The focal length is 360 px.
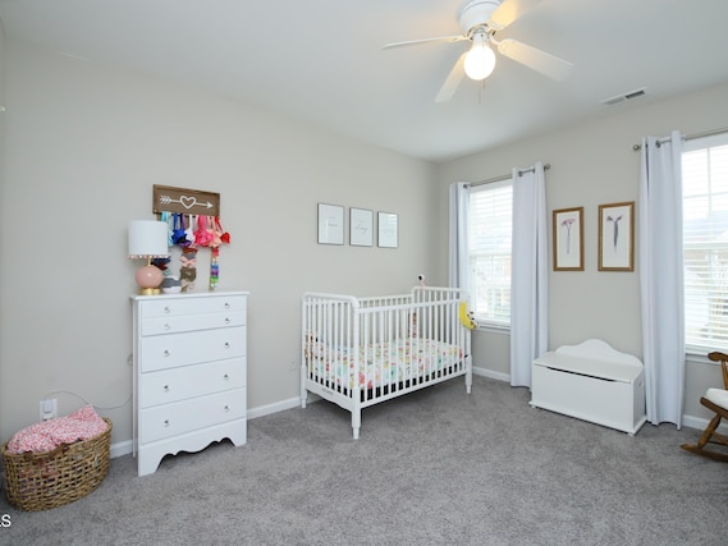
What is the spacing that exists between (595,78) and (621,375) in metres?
2.04

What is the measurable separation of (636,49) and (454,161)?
2.14m

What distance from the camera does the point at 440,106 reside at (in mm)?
2706

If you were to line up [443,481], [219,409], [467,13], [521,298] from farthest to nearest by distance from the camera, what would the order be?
1. [521,298]
2. [219,409]
3. [443,481]
4. [467,13]

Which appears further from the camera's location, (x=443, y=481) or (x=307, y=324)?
(x=307, y=324)

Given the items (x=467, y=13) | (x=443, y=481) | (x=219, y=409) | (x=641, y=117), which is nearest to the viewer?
(x=467, y=13)

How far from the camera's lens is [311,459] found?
7.10 ft

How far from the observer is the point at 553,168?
3.19 metres

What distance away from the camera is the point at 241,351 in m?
2.36

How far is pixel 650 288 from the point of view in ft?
8.36

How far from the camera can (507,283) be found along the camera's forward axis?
3.60 metres

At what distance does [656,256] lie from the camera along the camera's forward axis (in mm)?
2550

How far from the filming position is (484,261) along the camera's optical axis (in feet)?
12.5

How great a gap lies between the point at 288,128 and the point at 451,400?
2661 mm

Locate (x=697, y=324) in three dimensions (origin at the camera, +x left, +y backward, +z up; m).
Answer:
(-2.40, -2.49, -0.37)

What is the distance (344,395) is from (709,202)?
2900mm

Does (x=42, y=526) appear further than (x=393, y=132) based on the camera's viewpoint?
No

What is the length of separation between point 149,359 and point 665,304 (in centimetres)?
340

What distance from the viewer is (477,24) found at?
1596mm

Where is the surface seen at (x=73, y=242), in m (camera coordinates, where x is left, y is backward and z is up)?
(1.64, -2.12, 0.17)

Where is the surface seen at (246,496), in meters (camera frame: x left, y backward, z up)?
(0.58, -1.82, -1.11)

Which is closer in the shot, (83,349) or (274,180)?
(83,349)

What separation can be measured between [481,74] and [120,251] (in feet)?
7.36
